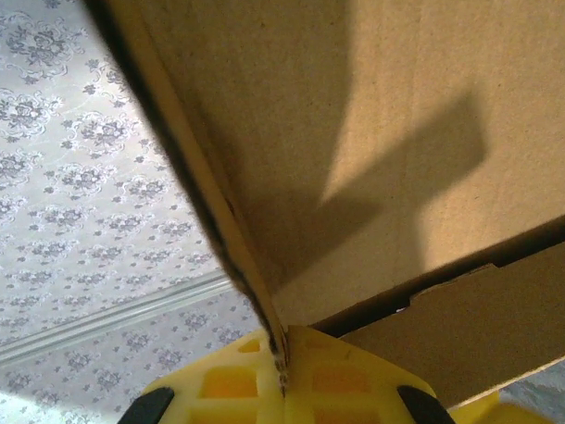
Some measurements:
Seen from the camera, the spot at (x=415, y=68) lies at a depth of 6 cm.
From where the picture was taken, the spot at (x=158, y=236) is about 64 cm away.
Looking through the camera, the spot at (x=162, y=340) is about 75 cm away.
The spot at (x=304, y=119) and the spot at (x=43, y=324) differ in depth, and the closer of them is the spot at (x=304, y=119).
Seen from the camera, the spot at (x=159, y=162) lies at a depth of 51 cm.
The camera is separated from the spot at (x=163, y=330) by 76 cm.
